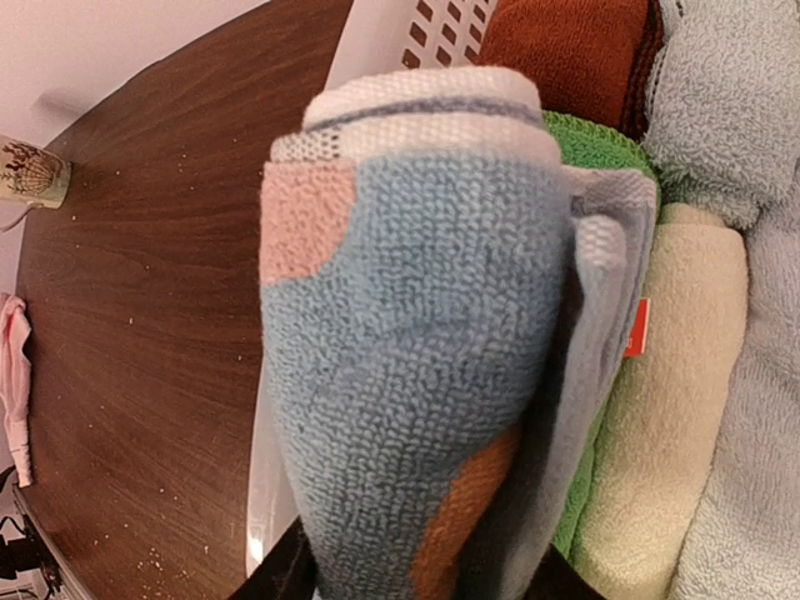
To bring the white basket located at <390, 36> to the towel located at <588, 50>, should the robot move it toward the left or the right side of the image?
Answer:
right
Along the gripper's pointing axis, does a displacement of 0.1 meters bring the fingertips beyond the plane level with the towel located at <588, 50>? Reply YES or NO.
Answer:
YES
